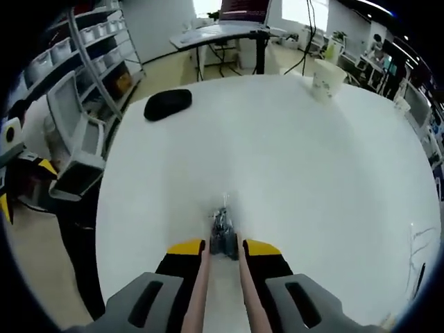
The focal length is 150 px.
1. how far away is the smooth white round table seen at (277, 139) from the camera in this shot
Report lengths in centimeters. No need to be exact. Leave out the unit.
20
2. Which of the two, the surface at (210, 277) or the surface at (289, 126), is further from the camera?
surface at (289, 126)
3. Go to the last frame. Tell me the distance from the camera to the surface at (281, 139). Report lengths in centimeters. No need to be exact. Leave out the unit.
20
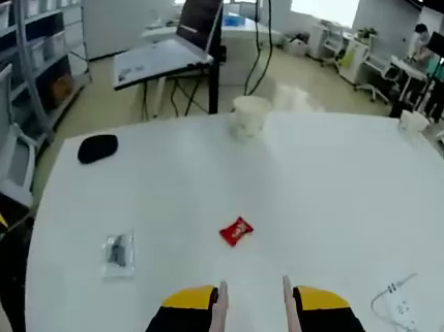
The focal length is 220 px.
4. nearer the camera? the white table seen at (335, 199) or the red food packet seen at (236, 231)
red food packet
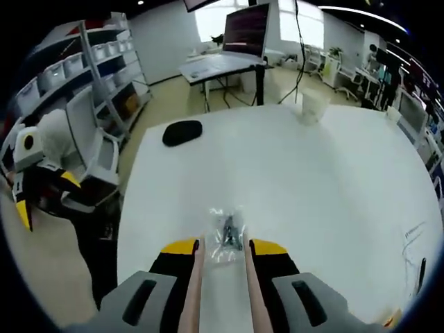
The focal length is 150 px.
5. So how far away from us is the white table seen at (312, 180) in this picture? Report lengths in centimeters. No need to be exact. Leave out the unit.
23
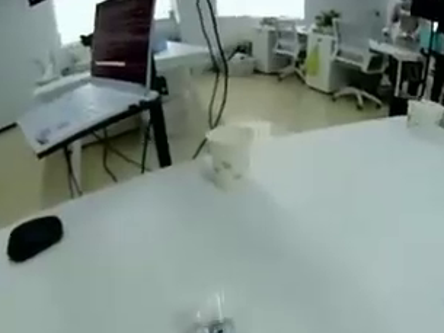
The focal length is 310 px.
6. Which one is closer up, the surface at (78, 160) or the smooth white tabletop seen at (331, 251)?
smooth white tabletop seen at (331, 251)
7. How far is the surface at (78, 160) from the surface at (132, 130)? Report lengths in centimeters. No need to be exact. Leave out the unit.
106
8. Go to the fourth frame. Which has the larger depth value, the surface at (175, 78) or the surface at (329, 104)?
surface at (329, 104)
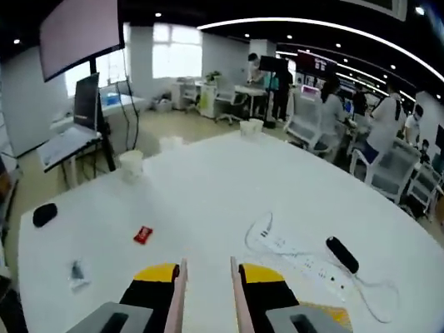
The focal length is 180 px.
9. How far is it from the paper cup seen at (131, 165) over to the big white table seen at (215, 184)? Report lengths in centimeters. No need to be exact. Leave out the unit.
25
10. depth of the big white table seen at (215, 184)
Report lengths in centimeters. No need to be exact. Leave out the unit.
53
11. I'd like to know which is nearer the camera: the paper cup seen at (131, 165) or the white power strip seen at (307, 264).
white power strip
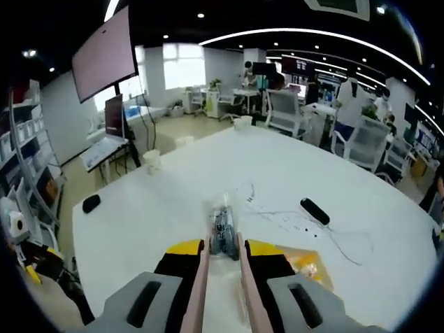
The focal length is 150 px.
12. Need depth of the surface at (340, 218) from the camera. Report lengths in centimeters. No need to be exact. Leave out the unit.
35
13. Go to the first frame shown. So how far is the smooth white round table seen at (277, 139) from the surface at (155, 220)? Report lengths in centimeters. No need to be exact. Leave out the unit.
20
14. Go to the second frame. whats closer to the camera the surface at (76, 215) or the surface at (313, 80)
surface at (76, 215)
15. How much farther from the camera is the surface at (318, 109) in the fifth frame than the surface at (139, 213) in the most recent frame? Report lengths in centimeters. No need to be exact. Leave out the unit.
112
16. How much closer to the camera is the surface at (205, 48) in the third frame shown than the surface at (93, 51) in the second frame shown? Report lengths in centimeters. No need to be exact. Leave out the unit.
185
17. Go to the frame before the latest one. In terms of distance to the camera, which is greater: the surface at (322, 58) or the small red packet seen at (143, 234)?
surface at (322, 58)
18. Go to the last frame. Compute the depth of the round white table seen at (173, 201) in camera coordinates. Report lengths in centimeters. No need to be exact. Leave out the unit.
46
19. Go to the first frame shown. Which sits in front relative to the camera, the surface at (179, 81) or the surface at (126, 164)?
surface at (126, 164)
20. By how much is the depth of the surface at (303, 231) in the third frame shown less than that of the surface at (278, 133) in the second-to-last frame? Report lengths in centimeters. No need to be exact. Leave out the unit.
328
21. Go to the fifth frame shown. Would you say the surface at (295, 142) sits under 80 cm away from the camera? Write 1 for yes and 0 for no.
0
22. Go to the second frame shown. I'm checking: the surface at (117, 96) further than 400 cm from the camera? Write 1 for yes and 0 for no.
0
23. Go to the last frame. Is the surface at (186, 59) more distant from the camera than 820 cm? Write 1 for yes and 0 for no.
0
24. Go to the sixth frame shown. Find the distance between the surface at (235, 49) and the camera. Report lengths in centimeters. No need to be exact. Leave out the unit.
495
